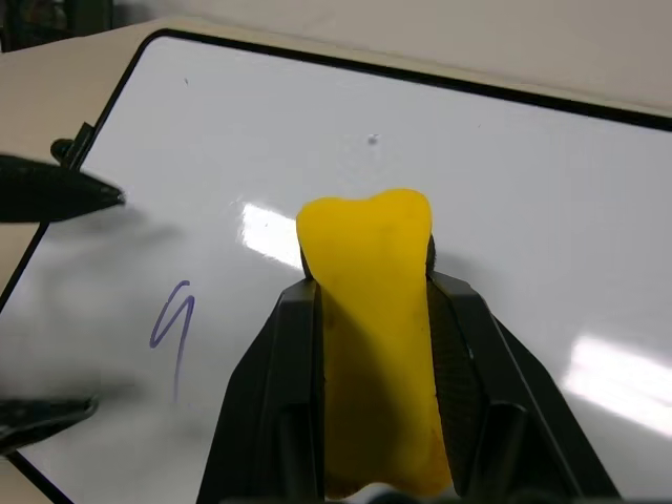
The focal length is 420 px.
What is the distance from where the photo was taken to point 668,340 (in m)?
0.108

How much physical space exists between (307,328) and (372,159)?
89 millimetres

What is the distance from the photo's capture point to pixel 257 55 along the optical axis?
17.8 cm

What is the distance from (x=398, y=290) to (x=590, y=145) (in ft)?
0.274

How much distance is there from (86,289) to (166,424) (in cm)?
7.0

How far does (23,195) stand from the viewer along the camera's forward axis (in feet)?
0.475

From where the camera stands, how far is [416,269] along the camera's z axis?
0.094 m

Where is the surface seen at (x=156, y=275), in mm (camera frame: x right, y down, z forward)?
(-70, 10, 167)

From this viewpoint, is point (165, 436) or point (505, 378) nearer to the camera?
point (505, 378)

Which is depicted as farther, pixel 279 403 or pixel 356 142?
pixel 356 142

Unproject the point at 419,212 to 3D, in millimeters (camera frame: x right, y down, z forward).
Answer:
(21, -9, 99)

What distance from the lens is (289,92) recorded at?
0.552 feet

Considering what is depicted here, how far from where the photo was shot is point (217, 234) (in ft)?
0.536

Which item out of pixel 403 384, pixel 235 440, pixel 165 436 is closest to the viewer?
pixel 235 440

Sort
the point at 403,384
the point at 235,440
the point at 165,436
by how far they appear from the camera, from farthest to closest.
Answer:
the point at 165,436, the point at 403,384, the point at 235,440

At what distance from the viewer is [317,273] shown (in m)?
0.096

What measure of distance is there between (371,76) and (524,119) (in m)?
0.059

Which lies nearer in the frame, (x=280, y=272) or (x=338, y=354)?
(x=338, y=354)

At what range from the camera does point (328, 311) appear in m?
0.092

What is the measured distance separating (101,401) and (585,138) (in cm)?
19.3

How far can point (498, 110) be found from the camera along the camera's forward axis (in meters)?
0.138

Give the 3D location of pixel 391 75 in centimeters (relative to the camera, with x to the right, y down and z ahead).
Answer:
(2.3, -6.6, 15.5)

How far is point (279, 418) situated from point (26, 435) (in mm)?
118
